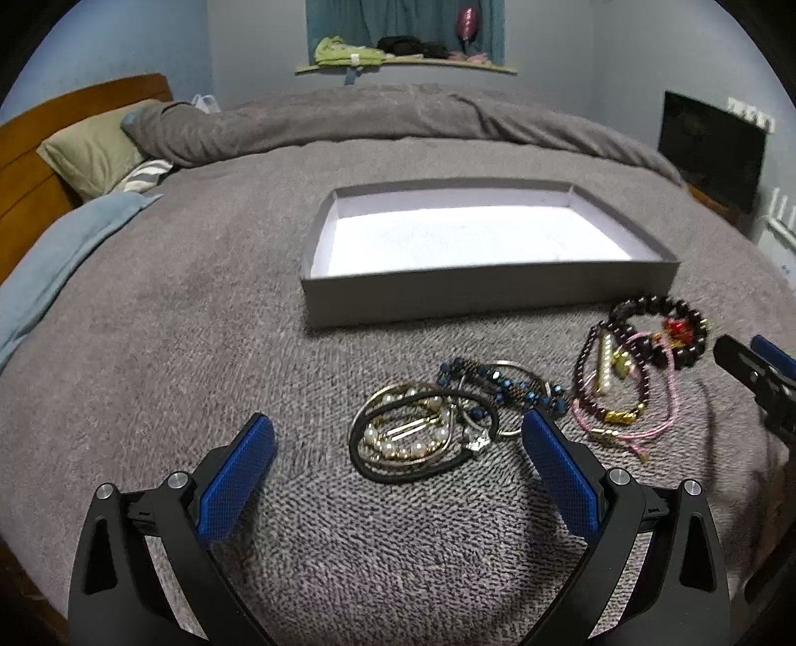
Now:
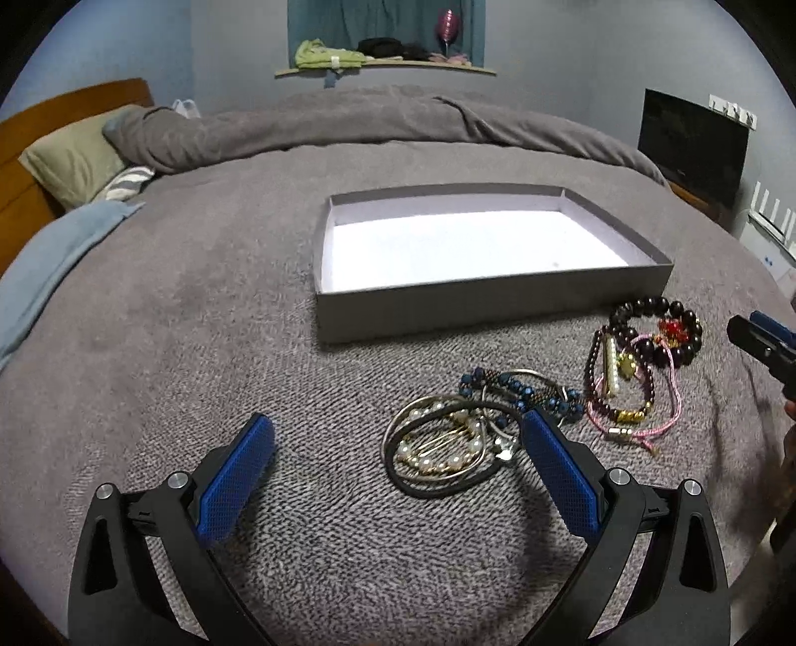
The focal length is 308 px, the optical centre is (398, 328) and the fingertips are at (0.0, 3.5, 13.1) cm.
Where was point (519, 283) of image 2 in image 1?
[514, 274]
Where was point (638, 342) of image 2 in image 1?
[635, 340]
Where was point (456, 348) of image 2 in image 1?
[440, 337]
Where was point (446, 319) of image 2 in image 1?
[434, 308]
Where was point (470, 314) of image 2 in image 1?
[461, 304]
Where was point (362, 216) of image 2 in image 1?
[368, 209]
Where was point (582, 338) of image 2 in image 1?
[577, 333]
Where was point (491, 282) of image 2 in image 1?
[484, 270]
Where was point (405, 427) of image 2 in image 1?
[375, 411]
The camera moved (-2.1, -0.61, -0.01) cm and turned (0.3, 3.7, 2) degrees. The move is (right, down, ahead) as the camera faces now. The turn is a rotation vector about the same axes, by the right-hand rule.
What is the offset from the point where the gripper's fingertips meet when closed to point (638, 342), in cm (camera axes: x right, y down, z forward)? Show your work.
Match in image 1: (635, 340)
Lens distortion: too large to triangulate
Estimated depth ≈ 16.0 cm
Right of the camera ≈ 16.1 cm
Down from the camera ≈ 0.9 cm
From the fingertips = (right, down, depth) - fingertips = (16.1, 0.9, 16.0) - (0.0, 3.5, 13.1) = (16.1, -2.6, 2.9) cm
Between the fingers? no
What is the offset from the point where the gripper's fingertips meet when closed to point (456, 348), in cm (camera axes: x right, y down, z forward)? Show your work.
Match in image 1: (440, 337)
Lens distortion: small
Corrected for the turn = (440, 337) rotated by (-0.3, -3.7, -2) degrees = (420, 337)
Shift in x = 420 - 456 = -36 px
Pixels from centre = 420 - 398 = 22 px
Depth = (focal length × move right - pixels from centre × move ahead) / shift = (308 × (-2.1) - 22 × (-0.01)) / (-36) = (-646.8 - (-0.22)) / (-36) = -646.58 / (-36) = 18.0 cm
Right of the camera = (x - centre x) × depth / focal length = (456 - 398) × 18.0 / 308 = 3.4 cm
Down from the camera = (y - centre y) × depth / focal length = (348 - 328) × 18.0 / 308 = 1.2 cm
From the fingertips = (right, down, depth) - fingertips = (3.4, 1.2, 18.0) - (0.0, 3.5, 13.1) = (3.4, -2.3, 4.9) cm
Between the fingers? no
